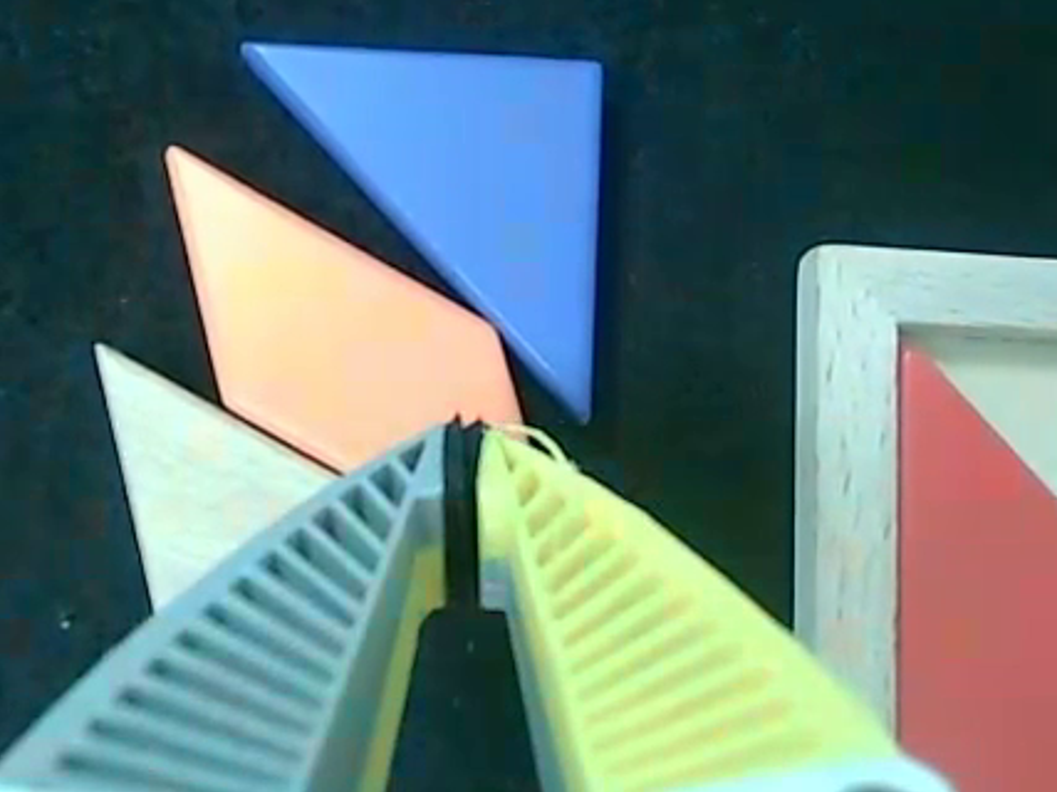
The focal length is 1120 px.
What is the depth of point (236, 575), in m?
0.101
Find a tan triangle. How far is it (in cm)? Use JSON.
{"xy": [206, 476], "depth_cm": 14.0}
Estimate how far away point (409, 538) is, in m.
0.111
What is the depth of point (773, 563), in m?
0.145
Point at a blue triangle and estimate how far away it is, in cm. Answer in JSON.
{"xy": [476, 147], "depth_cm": 14.6}
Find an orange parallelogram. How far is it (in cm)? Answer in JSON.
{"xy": [342, 357], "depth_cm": 14.1}
